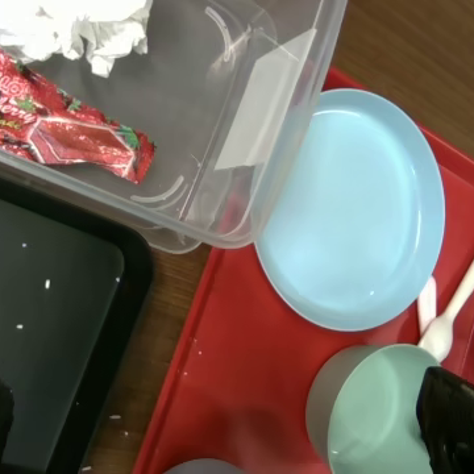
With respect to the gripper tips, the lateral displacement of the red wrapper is 109 mm left.
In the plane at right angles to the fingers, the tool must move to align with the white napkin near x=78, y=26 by 78 mm left and 74 mm up.
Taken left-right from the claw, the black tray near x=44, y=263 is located 104 mm left.
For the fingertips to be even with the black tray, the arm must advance 156 mm.
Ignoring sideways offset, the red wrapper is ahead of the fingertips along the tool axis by 179 mm.
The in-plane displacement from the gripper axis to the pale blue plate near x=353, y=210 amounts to 112 mm right and 60 mm down.
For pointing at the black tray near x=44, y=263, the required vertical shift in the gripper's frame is down.
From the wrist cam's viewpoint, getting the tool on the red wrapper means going up.
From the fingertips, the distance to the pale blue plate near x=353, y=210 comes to 281 mm.
